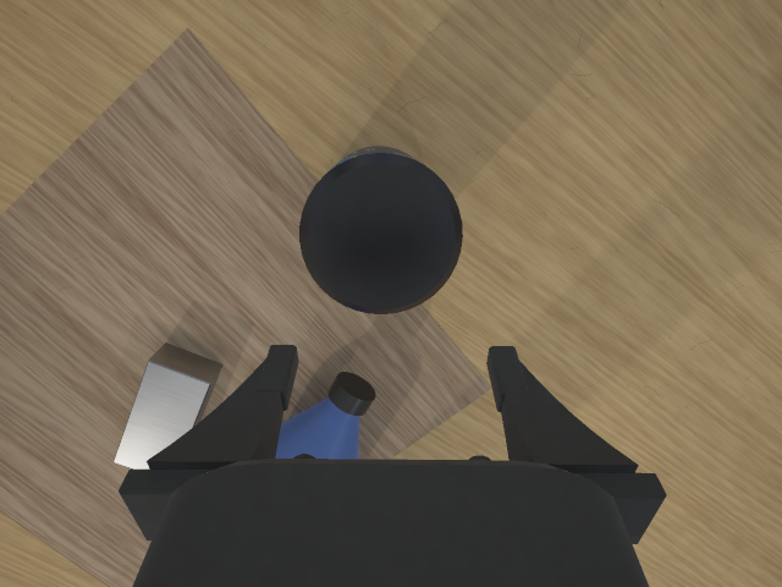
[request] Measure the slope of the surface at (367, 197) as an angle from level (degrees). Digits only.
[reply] 0
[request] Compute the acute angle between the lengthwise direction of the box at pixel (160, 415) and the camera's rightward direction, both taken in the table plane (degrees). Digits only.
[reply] 65
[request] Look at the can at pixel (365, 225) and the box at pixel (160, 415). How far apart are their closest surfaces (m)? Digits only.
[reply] 0.126
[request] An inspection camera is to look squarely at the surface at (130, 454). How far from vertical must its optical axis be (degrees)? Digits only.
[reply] 0
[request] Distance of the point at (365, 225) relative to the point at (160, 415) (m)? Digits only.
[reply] 0.221
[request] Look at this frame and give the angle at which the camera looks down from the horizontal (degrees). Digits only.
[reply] 71
